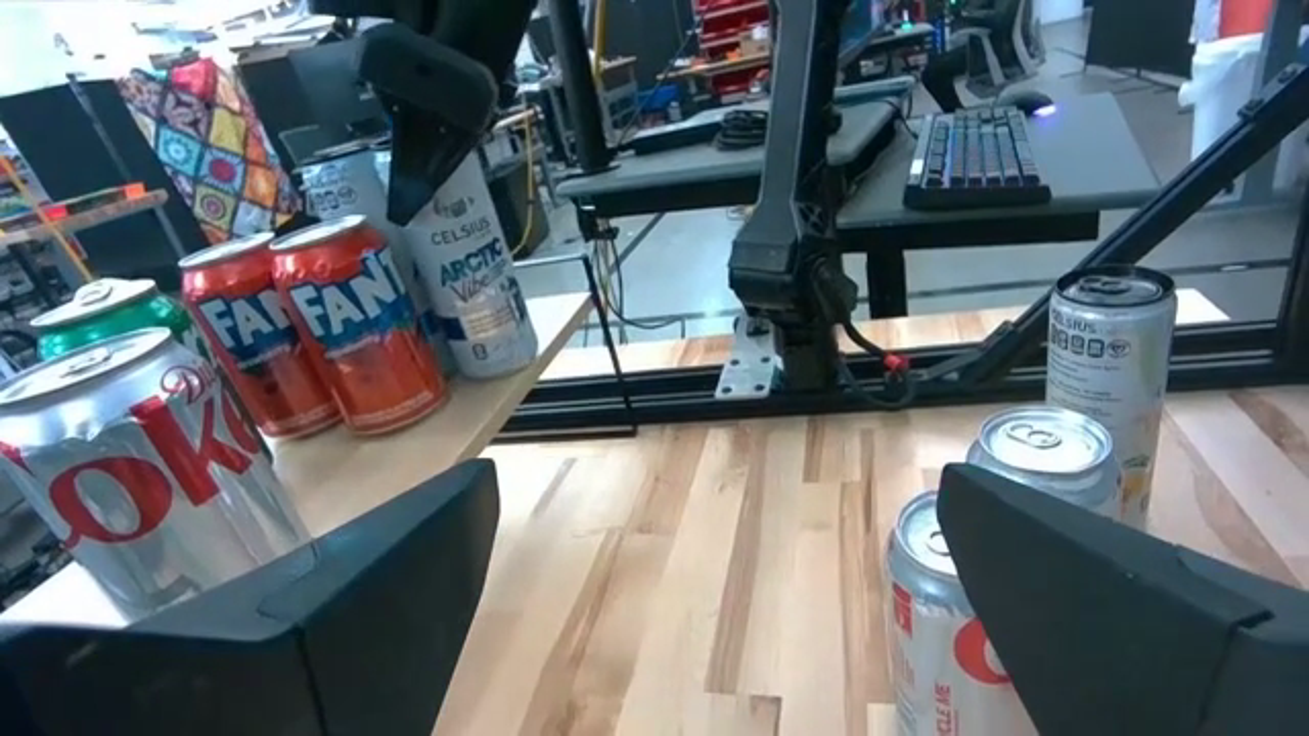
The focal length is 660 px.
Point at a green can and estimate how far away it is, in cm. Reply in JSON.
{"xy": [115, 305], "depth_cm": 31.7}
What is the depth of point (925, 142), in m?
0.969
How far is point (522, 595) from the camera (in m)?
0.465
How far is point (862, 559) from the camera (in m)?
0.425
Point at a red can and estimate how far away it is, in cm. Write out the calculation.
Position in the image: (338, 279)
Edge pixels: (315, 226), (402, 426)
Apparent size = sqrt((402 - 315)^2 + (426 - 226)^2) = 218 px
Real size: about 12.4 cm
Depth = focal length * real size / apparent size = 660 * 12.4 / 218 = 37.5 cm
